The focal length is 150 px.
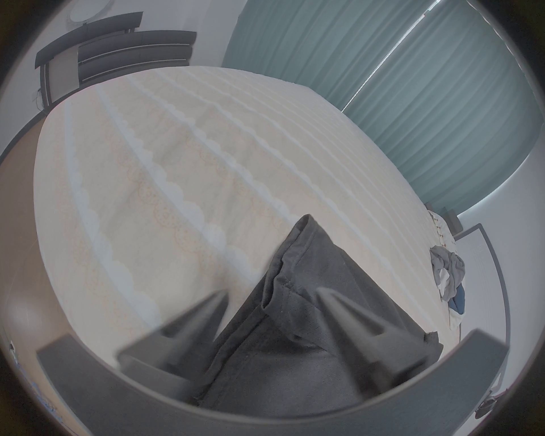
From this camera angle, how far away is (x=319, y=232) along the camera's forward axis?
0.167 meters

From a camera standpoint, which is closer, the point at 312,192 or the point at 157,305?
the point at 157,305

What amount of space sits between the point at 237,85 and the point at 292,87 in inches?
20.07

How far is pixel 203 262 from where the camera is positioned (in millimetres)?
105

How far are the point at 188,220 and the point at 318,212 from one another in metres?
0.152

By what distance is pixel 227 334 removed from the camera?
0.087 metres

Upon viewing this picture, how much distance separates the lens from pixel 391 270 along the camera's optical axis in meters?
0.211

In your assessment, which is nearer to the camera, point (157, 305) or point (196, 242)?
point (157, 305)

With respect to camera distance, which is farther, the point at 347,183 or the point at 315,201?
the point at 347,183

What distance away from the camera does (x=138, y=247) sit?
0.284ft

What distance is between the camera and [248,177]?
0.545ft

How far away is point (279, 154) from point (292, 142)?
0.061 meters

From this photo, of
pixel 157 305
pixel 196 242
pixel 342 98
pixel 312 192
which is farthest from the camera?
pixel 342 98

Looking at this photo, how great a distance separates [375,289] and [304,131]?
33.2 cm

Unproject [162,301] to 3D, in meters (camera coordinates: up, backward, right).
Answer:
(-0.057, -0.079, -0.075)

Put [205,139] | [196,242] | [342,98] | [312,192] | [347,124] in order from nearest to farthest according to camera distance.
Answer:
[196,242] < [205,139] < [312,192] < [347,124] < [342,98]

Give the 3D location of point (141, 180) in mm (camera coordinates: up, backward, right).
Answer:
(35, -107, -121)

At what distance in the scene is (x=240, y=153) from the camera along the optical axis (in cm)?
18.1

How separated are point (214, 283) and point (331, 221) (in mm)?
160

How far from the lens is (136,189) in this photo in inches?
4.00

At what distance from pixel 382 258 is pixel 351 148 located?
0.380m

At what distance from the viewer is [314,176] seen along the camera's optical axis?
228 millimetres

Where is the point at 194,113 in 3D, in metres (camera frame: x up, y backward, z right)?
(0.161, -0.182, -0.118)
